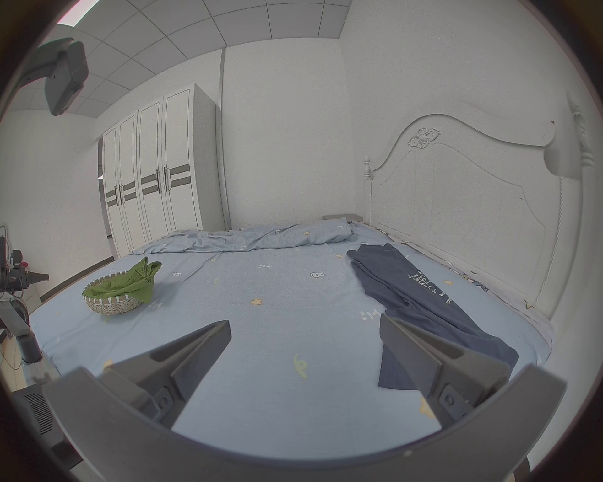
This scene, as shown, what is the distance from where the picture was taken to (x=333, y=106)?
1557 mm

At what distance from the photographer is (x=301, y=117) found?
1.60m

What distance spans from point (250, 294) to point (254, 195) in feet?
5.22

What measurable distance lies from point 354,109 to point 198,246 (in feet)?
6.49

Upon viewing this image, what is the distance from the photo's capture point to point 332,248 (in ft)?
2.73

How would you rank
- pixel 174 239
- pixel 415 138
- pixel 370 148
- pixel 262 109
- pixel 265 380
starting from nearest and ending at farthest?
pixel 265 380, pixel 415 138, pixel 174 239, pixel 370 148, pixel 262 109

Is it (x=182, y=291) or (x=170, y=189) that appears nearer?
(x=182, y=291)

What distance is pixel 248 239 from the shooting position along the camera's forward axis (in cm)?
92.2

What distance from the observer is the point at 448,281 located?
0.43m

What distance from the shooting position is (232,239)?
0.93 meters

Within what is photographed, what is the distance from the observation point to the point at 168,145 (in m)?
1.17

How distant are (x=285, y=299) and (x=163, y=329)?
0.34 metres

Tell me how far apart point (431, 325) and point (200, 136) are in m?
2.05

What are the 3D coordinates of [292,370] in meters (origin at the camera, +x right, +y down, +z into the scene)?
(-0.014, 0.223, 0.238)

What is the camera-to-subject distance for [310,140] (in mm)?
1684

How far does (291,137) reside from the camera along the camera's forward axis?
1670mm

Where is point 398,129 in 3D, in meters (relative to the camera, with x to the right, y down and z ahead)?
(0.572, -0.656, 0.742)

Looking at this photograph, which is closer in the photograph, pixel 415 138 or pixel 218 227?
pixel 415 138

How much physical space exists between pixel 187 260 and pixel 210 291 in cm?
41.2

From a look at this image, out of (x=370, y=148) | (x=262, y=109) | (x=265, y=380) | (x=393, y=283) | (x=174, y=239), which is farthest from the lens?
(x=262, y=109)

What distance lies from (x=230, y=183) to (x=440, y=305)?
82.21 inches

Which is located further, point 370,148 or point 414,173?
point 370,148

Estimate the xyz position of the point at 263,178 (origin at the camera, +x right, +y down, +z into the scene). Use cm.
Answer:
(-43.1, -74.0, 179.0)
